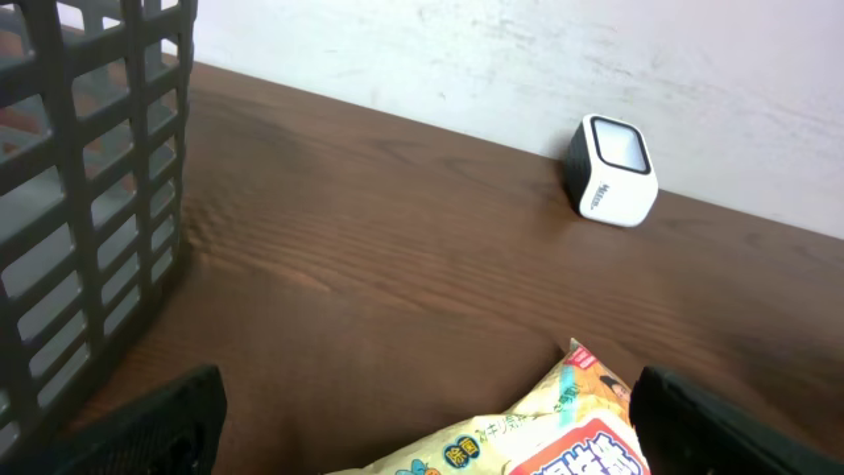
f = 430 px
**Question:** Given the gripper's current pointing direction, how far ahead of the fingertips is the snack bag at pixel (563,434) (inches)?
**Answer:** 3.3

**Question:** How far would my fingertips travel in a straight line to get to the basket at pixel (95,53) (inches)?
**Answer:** 5.3

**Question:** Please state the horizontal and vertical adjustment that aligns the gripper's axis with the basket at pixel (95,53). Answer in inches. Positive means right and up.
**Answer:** -3.8, 2.6

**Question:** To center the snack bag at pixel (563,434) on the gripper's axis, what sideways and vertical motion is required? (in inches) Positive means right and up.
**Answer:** 2.9, -4.6

